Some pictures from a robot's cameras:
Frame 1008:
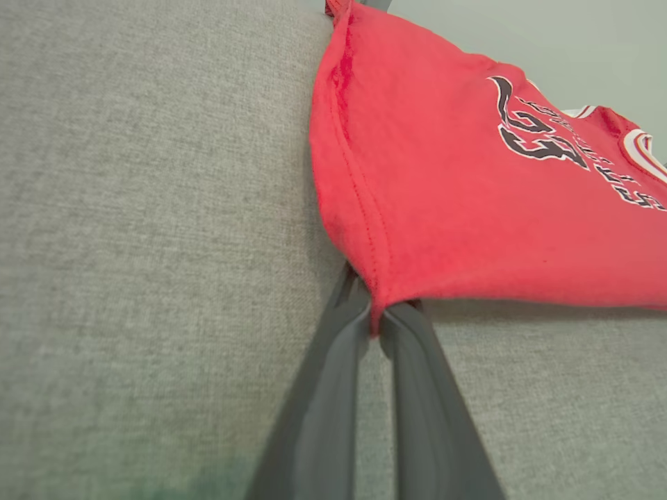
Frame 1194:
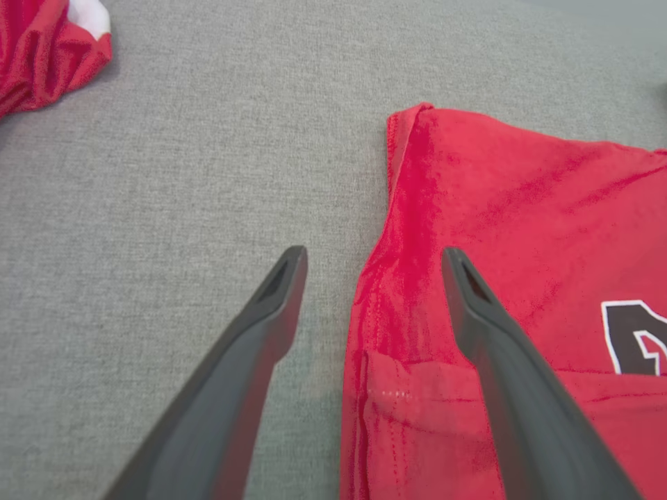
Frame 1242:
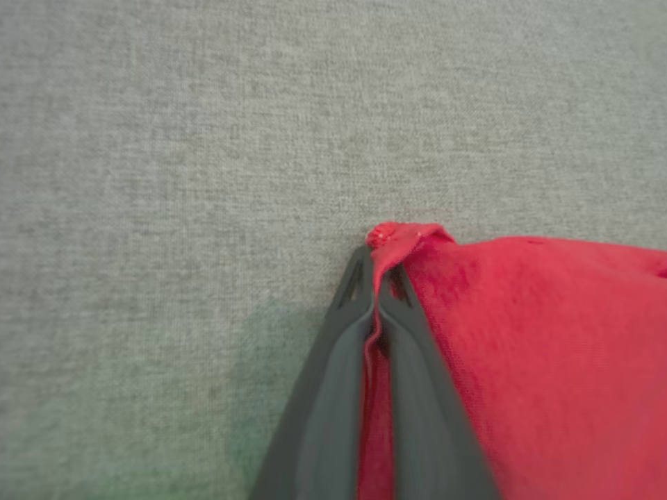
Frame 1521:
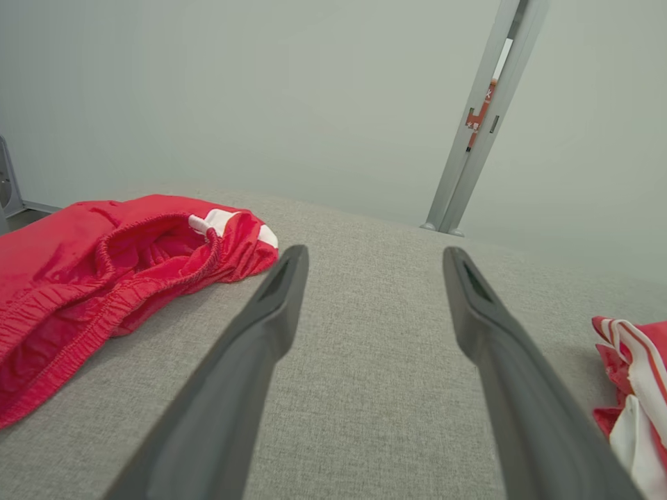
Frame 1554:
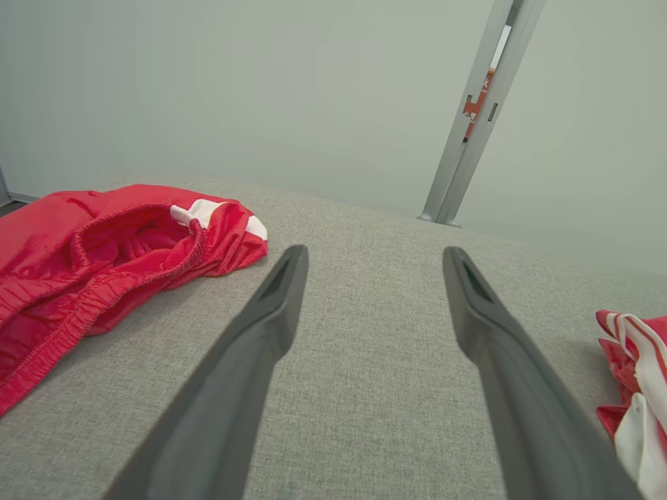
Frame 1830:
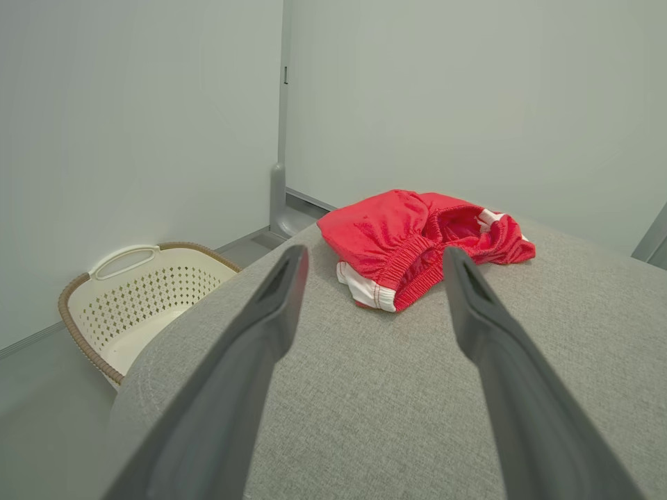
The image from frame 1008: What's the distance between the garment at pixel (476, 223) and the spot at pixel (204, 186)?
Estimated: 11.2 centimetres.
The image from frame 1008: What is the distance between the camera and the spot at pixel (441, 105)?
20.4 centimetres, roughly.
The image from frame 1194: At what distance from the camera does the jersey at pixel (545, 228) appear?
Close to 17.5 centimetres.
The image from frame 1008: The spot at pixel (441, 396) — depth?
Its depth is about 6.1 centimetres.
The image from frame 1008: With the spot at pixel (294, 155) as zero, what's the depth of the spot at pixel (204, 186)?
Roughly -2.2 centimetres.
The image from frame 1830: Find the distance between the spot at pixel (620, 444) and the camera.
That's 20.4 centimetres.
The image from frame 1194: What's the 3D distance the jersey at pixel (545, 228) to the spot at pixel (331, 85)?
They're about 14.8 centimetres apart.
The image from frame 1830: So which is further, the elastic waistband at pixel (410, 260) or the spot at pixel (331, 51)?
The spot at pixel (331, 51) is the more distant one.
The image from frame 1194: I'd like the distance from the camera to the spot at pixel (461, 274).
Maybe 8.7 centimetres.
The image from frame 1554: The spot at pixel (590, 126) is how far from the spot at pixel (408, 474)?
Best guess: 71.9 centimetres.
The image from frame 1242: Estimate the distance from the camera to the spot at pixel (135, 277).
8.4 centimetres or so.
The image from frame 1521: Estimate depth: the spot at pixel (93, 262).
Around 24.4 centimetres.
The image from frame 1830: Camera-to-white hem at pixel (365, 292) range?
Its depth is about 27.9 centimetres.
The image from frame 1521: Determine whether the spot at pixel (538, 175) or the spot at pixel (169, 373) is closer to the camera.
The closer one is the spot at pixel (169, 373).
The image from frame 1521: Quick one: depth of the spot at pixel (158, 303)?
The camera is 24.5 centimetres from the spot at pixel (158, 303).
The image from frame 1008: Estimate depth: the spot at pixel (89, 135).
It's about 11.2 centimetres away.
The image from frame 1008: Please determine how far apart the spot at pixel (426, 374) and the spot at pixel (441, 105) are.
It's about 18.7 centimetres.
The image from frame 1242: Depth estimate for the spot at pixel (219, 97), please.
The spot at pixel (219, 97) sits about 9.9 centimetres away.
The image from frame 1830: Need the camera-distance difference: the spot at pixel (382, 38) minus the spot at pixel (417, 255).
47.6 centimetres more distance.
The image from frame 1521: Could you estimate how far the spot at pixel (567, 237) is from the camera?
It's roughly 72.6 centimetres from the lens.
